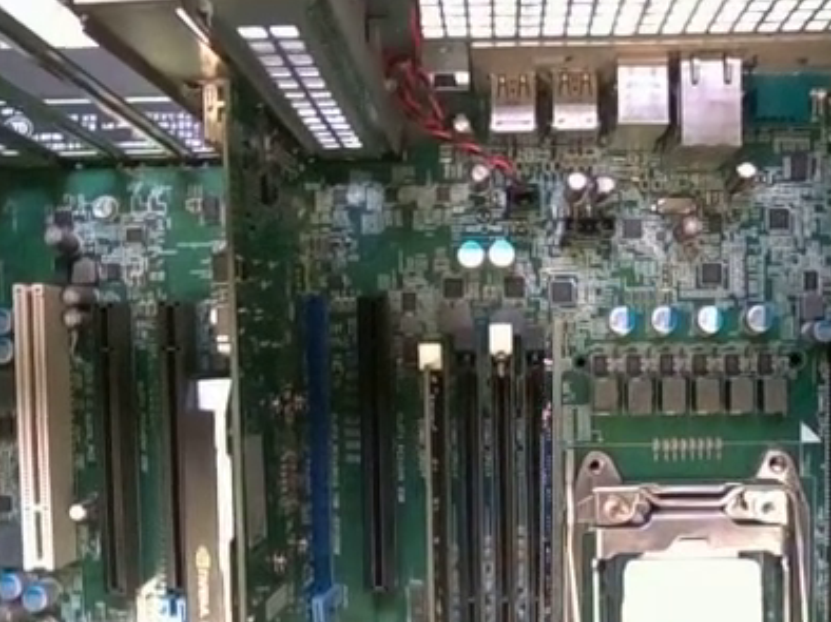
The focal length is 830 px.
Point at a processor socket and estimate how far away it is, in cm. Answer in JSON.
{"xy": [690, 574], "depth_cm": 25.4}
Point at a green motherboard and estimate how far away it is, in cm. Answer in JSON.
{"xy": [686, 306], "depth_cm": 25.6}
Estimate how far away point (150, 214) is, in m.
0.26
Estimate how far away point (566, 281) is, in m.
0.26
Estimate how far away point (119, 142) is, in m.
0.24
